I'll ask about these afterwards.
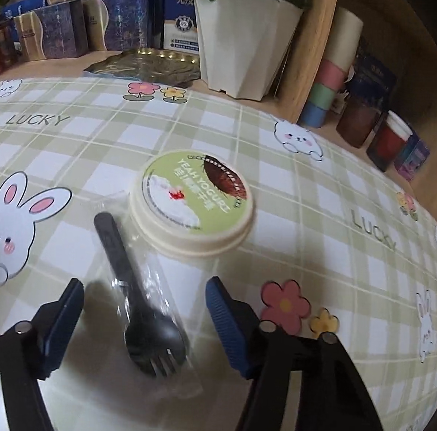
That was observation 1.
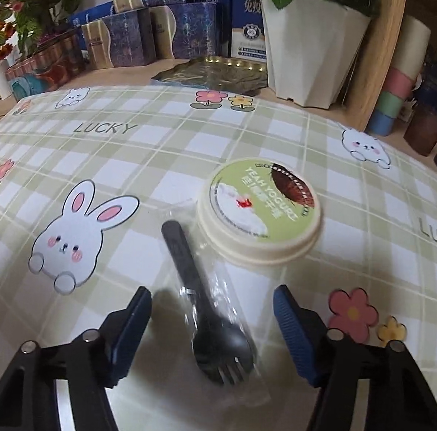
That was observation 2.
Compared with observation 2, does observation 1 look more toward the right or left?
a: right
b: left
a
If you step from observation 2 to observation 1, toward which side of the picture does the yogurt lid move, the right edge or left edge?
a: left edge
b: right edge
a
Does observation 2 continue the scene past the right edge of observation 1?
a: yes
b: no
b
